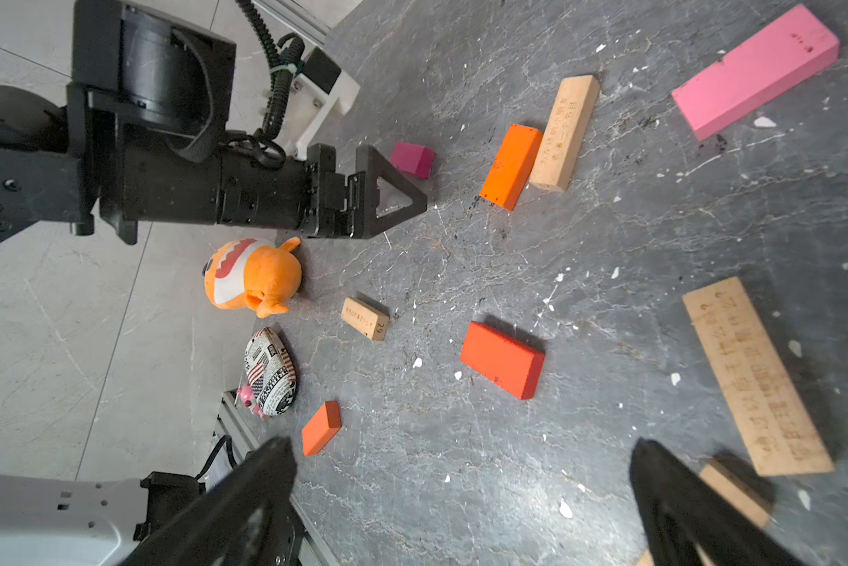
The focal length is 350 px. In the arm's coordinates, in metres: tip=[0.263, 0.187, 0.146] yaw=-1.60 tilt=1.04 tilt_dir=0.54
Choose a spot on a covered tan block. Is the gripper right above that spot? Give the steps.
Covered tan block: pixel (755, 375)
Spot straight below the gripper: (637, 425)
Error right in the picture ≈ 0.057 m
Error up in the picture ≈ 0.023 m
Picture right, in the arm's axes = (cos(yaw), sin(yaw)) = (cos(-1.60), sin(-1.60)) = (-0.029, -1.000)
Picture up, in the arm's axes = (-sin(yaw), cos(yaw)) = (1.000, -0.029)
Move = error right × picture right + error up × picture up = 0.057 × (-0.029, -1.000) + 0.023 × (1.000, -0.029) = (0.021, -0.058) m
New position = tip + move = (0.263, 0.187) + (0.021, -0.058) = (0.284, 0.129) m
Length of the move = √(0.021² + (-0.058)²) = 0.062 m
Lined up (within 0.02 m)? 0.062 ≥ 0.02, so no
